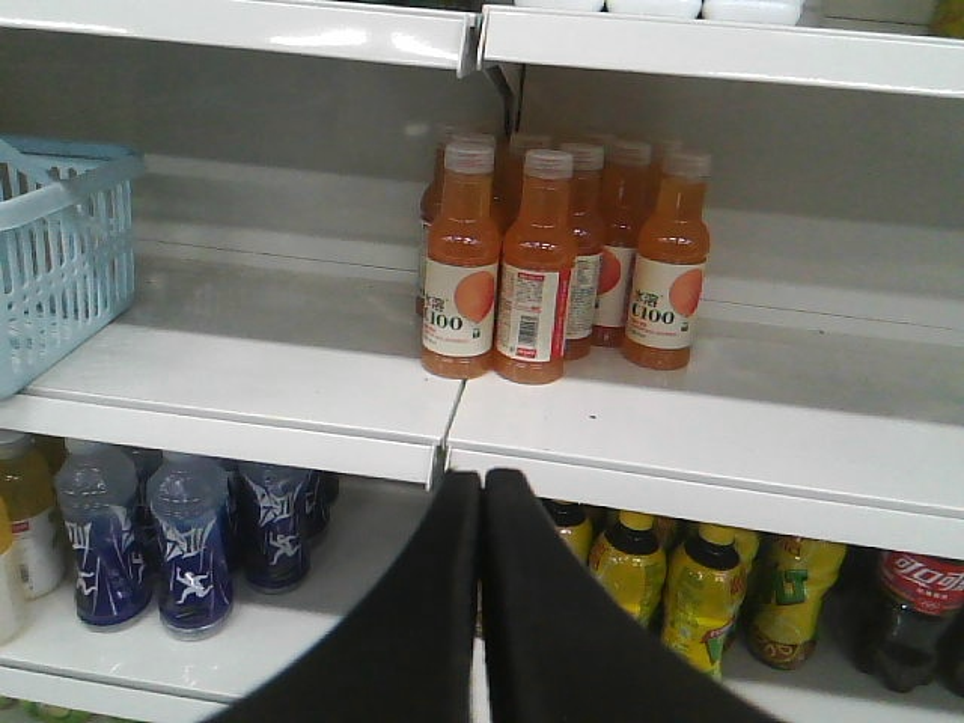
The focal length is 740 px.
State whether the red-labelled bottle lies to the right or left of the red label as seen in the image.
left

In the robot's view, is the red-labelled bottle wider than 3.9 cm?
Yes

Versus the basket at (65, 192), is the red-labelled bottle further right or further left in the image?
right

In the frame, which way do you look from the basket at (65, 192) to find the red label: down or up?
down

